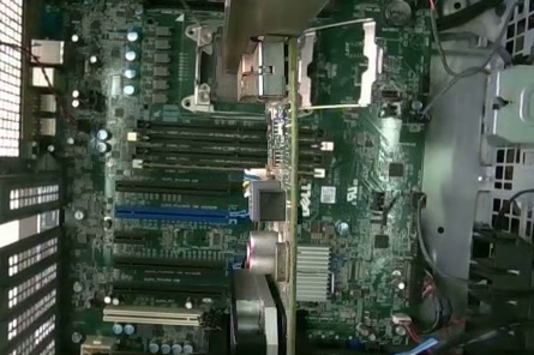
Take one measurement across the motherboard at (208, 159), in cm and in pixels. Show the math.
Real size ≈ 29.3 cm
Edges: (53, 153), (420, 168)
Apparent size = sqrt((420 - 53)^2 + (168 - 153)^2) = 367 px
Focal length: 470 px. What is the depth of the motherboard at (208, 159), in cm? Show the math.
Distance from the camera = focal length * real size / apparent size = 470 * 29.3 / 367 = 37.5 cm
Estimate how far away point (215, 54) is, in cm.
36.8
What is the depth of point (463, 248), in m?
0.396
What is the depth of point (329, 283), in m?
0.381
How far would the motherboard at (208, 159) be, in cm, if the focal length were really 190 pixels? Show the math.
Distance from the camera = focal length * real size / apparent size = 190 * 29.3 / 367 = 15.2 cm
